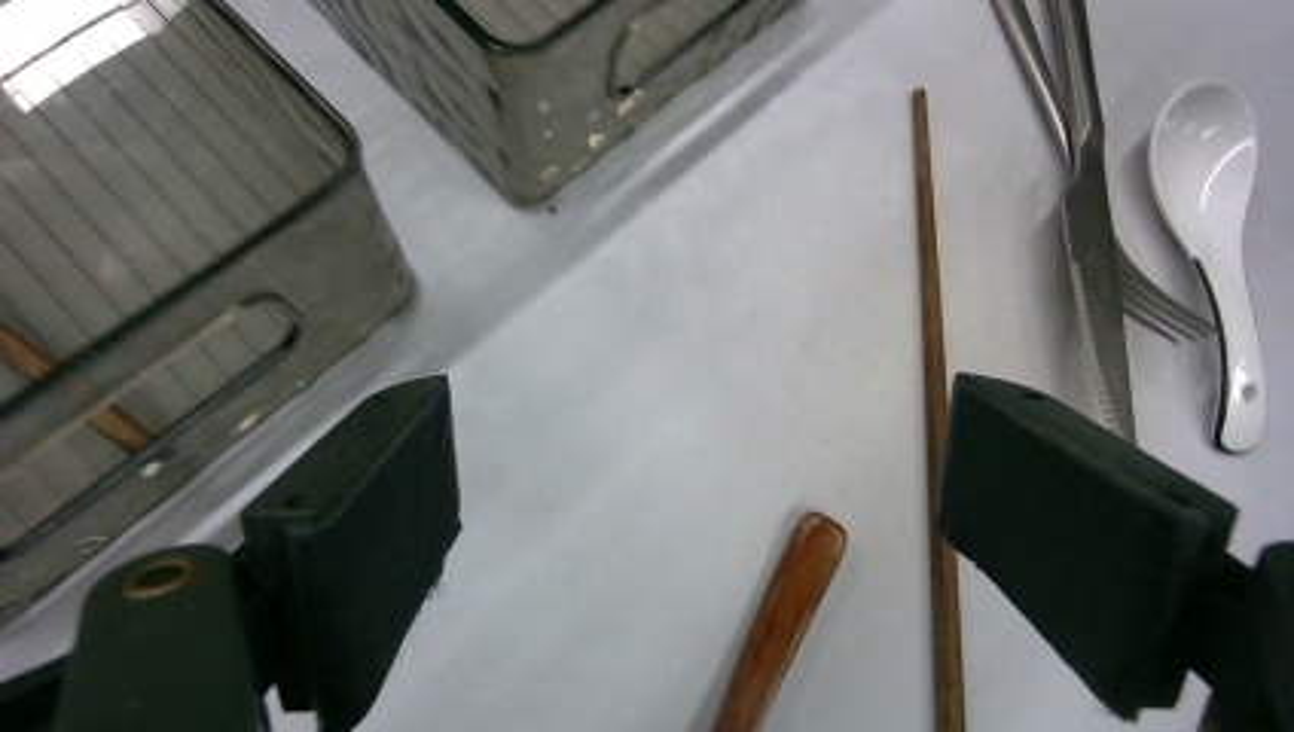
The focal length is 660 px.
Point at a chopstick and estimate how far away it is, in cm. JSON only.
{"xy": [944, 611], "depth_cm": 20.4}
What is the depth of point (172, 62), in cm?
21.6
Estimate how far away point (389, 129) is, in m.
0.222
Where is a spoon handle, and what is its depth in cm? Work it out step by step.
Location: (1243, 401)
Edges: (1224, 258), (1244, 449)
Size in pixels = √((1244 − 1224)² + (449 − 258)²) = 192 px
True size ≈ 6.8 cm
Distance = focal length × true size ÷ size in pixels = 660 × 6.8 ÷ 192 = 23.4 cm
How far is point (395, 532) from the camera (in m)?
0.080
